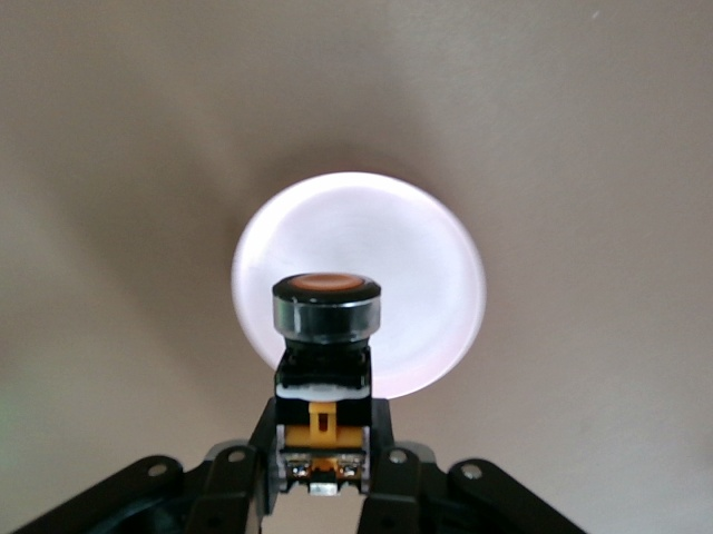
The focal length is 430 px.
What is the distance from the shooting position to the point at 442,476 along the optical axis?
11.5cm

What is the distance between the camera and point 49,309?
0.382m

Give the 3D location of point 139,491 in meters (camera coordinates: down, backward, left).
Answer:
(0.053, -0.102, 0.052)

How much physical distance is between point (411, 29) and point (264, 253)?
184mm

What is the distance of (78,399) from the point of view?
1.364ft

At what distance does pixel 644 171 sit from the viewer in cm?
28.3

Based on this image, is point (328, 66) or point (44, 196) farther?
point (44, 196)

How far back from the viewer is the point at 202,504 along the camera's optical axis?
92 mm

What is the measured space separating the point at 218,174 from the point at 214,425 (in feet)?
0.780

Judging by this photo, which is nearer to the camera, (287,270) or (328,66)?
(328,66)

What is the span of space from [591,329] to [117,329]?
395 mm

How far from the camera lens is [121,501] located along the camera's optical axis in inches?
3.88

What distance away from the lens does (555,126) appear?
0.279 meters

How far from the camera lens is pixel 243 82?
294 millimetres

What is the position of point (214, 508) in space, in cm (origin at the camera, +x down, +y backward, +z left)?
(5.1, -9.1, 3.1)

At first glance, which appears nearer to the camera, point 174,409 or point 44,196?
point 44,196

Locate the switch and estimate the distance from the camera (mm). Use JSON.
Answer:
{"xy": [325, 334], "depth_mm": 129}

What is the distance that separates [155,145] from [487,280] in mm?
266
